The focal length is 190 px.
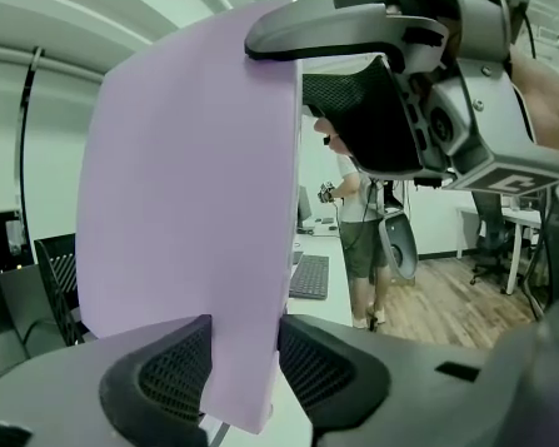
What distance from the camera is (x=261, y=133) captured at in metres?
0.11

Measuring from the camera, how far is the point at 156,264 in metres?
0.11

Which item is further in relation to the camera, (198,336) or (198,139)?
(198,139)

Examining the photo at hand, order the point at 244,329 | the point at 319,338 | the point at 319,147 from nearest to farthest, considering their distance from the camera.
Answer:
the point at 319,338 < the point at 244,329 < the point at 319,147

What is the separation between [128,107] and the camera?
120 mm

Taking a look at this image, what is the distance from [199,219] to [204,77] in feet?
0.35

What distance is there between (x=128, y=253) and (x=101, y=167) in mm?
89

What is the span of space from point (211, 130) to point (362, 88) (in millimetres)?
113

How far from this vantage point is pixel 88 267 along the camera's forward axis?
0.407 feet

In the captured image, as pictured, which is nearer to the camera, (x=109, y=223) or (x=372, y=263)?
(x=109, y=223)

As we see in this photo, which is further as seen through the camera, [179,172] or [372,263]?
[372,263]

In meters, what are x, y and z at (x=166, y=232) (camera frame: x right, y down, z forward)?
(-0.075, 0.006, 0.112)

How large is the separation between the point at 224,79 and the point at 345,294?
0.62 meters

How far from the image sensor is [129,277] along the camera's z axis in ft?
0.38

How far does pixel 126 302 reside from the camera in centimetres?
11.6

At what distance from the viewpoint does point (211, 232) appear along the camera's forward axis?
4.27 inches

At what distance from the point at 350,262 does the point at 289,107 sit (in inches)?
58.05

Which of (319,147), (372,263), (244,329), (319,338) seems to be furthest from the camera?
(319,147)

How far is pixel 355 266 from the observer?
55.50 inches

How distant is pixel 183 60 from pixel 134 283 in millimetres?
188

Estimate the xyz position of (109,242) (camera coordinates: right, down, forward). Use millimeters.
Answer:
(-142, 16, 120)

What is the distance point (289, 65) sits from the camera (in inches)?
4.11

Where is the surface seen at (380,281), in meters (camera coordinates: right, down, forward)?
(0.799, 0.442, 1.399)
